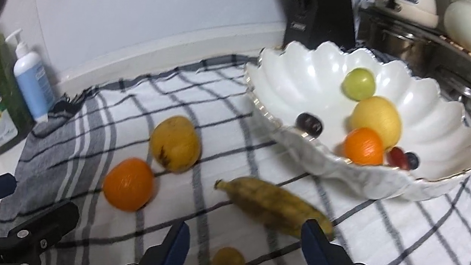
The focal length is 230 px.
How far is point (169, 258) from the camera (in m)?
0.084
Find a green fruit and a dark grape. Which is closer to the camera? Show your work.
Green fruit: at (359, 81), depth ≈ 28.0 cm
Dark grape: at (307, 122), depth ≈ 22.7 cm
Comparison: 22.7 < 28.0
Closer to the camera: dark grape
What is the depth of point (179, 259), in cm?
9.5
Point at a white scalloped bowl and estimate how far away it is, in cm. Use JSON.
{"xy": [292, 81], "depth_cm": 30.1}
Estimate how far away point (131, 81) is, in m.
0.371
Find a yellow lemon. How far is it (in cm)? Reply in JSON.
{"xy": [376, 113], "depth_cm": 19.7}
